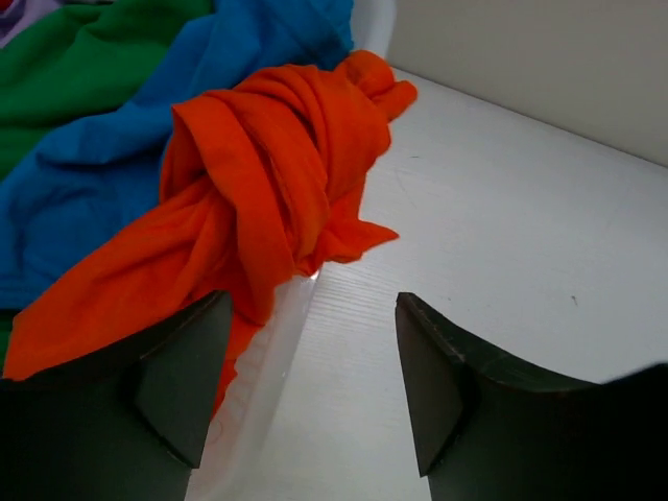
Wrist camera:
Say the depth of the table at pixel (501,240). (in mm) Just the number.
367
Say the depth of the blue t-shirt at pixel (94,177). (in mm) Just the number.
214
Say the depth of pixel (599,307). (in mm) Just the number.
375
Say the depth of pixel (243,144). (in mm) Just the number.
180
Say the depth of the twisted orange t-shirt at pixel (271,177). (in mm) Just the number.
183
Say the depth of the tray at pixel (277,361). (in mm) Just the number.
212
Which of pixel (46,401) and the green t-shirt at pixel (94,52) is at the front, depth-wise?
pixel (46,401)
Which has the larger depth value, pixel (496,246) or pixel (332,185)?
pixel (496,246)
